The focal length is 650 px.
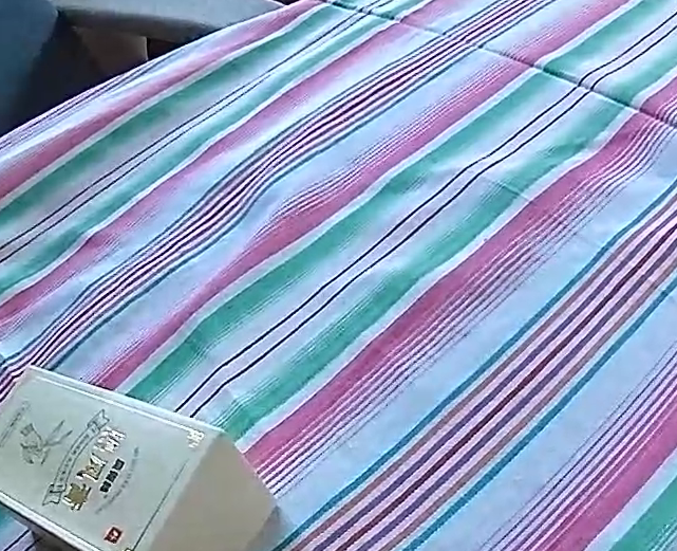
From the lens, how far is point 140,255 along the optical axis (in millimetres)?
324

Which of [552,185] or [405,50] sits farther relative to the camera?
[405,50]

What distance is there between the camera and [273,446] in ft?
0.75

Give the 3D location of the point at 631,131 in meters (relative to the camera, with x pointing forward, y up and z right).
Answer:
(0.298, 0.079, 0.148)

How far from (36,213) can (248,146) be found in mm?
133

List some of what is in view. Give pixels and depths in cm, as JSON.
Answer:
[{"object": "carton", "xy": [121, 497], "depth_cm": 17.0}]

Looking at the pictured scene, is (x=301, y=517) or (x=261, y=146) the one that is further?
(x=261, y=146)

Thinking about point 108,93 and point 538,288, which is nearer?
point 538,288

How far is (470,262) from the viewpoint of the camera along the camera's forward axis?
26.2 cm

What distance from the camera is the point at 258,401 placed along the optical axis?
24.3 cm

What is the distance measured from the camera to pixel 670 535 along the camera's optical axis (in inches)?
6.68

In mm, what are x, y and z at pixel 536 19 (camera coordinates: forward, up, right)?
(390, 171, 136)

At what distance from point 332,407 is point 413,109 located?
0.19 meters

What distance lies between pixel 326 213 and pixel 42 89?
64.9 centimetres

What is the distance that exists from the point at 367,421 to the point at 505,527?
63mm

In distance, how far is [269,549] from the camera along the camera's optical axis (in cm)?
20.1

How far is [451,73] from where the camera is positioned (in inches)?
14.35

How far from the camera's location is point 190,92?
41.4 centimetres
